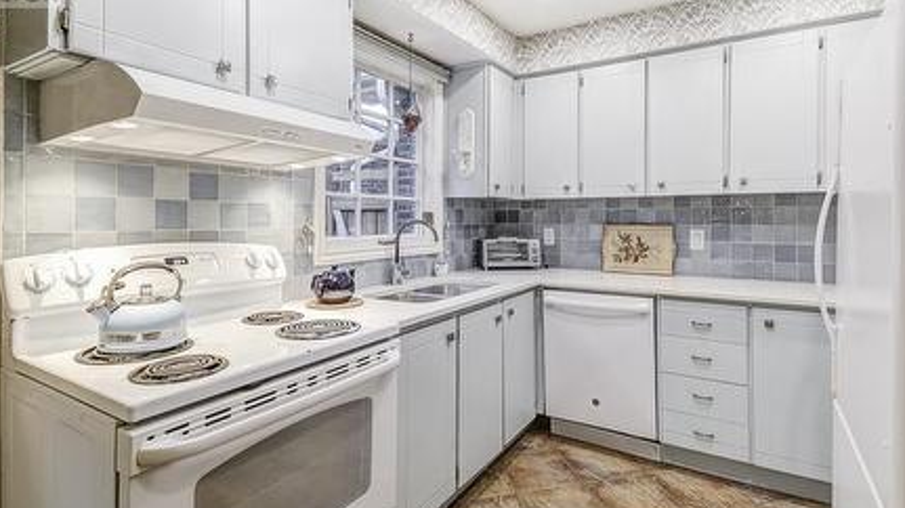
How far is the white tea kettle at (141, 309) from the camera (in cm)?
123.4
